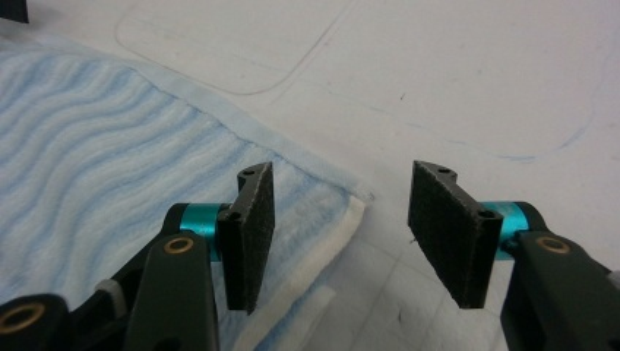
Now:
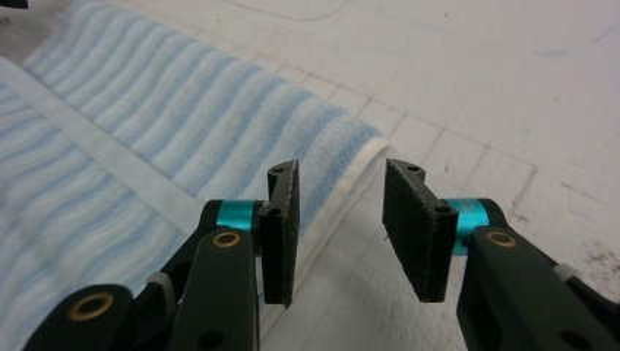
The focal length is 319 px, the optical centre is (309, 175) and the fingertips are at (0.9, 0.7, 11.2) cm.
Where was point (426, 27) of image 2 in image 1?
[380, 112]
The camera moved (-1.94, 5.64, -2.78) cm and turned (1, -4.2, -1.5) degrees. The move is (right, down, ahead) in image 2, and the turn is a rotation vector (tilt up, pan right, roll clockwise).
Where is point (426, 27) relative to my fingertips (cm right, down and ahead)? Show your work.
Match in image 1: (380, 112)
Lens distortion: small
With the camera's turn undone = (380, 112) rotated by (-1, 4.2, 1.5) degrees = (406, 119)
Disparity in y = 119 − 27 = 92 px
Pixels from centre = 119 − 175 = -56 px
Depth = (focal length × move down − pixels from centre × move ahead) ÷ disparity = (319 × 5.64 − (-56) × (-2.78)) ÷ 92 = (1799.16 − 155.68) ÷ 92 = 1643.48 ÷ 92 = 17.9 cm
Right of the camera = (x − centre x) × depth ÷ focal length = (426 − 309) × 17.9 ÷ 319 = 6.6 cm
Down from the camera = (y − centre y) × depth ÷ focal length = (27 − 175) × 17.9 ÷ 319 = -8.3 cm
Offset = (right, down, depth) − fingertips = (6.6, -8.3, 17.9) − (0.9, 0.7, 11.2) = (5.7, -9.0, 6.7) cm
If I closed now, would that point be between the fingertips? no
